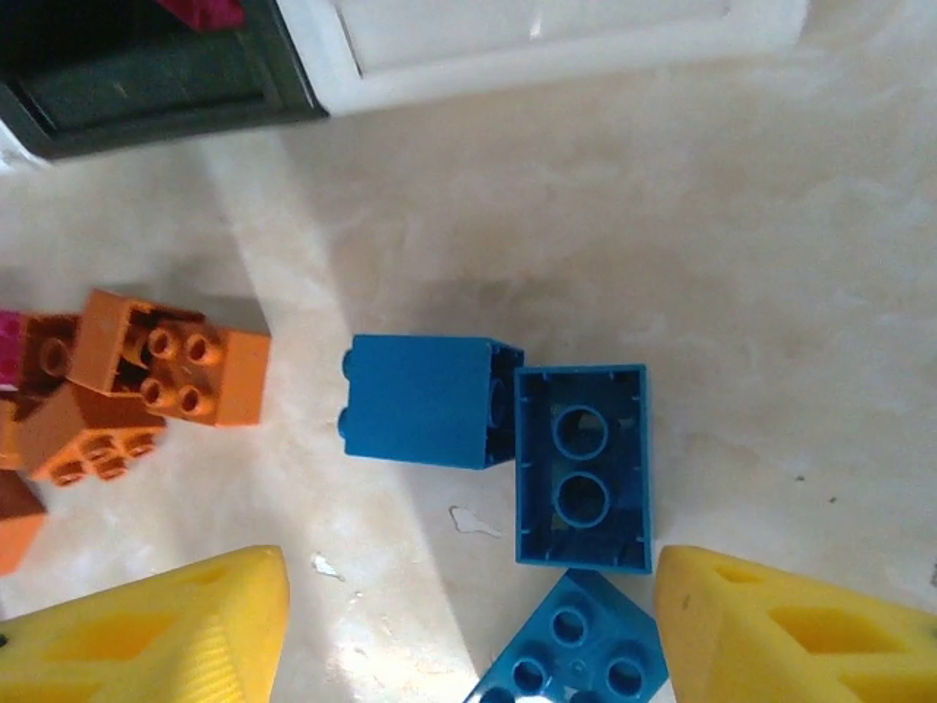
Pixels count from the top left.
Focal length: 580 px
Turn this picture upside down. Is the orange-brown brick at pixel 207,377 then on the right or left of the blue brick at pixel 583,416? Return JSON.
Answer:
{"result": "right"}
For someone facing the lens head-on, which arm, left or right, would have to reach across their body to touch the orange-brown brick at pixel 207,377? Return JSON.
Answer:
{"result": "left"}
